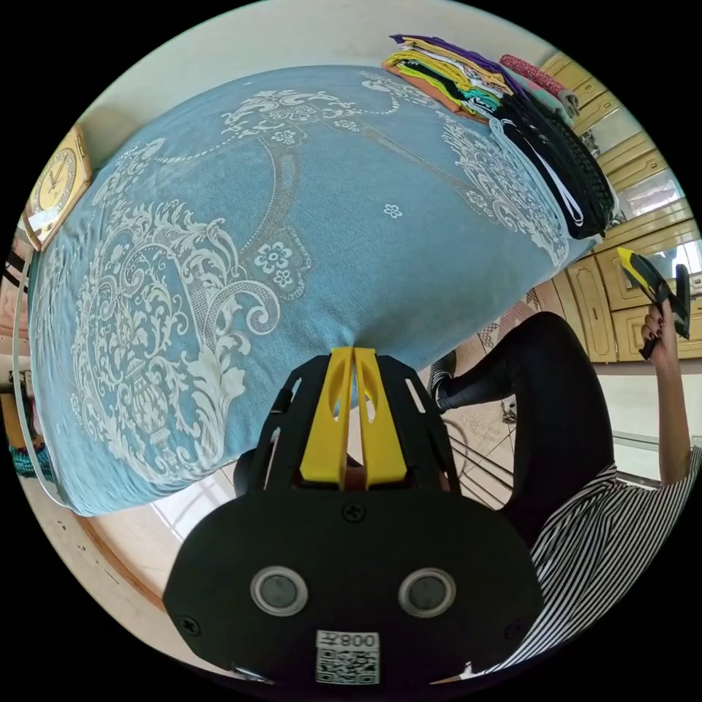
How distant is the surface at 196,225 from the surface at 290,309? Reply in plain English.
The direct distance between the surface at 290,309 and the surface at 196,225 works out to 225 millimetres.
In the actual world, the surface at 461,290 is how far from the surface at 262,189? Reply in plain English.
The surface at 262,189 lies at a distance from the surface at 461,290 of about 348 millimetres.
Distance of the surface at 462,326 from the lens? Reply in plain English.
Relative to the camera, the surface at 462,326 sits at a depth of 283 millimetres.
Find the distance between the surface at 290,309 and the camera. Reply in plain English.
The camera depth at the surface at 290,309 is 239 millimetres.
